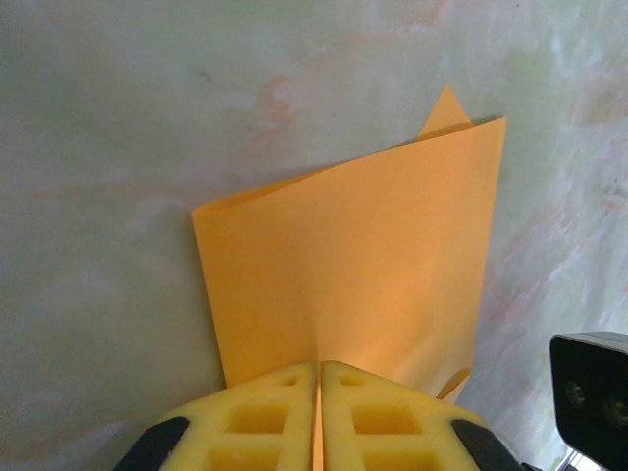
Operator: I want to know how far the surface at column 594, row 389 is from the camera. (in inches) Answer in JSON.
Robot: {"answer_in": 5.4}
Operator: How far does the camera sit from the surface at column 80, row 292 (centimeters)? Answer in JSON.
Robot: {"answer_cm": 5.6}
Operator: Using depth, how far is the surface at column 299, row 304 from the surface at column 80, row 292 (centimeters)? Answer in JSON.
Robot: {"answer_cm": 4.2}
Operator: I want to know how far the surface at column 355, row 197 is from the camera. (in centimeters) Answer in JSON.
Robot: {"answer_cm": 8.6}
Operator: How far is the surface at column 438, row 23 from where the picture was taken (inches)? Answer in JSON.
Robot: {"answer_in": 3.3}
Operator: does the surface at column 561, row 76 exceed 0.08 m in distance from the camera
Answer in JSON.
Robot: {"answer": true}
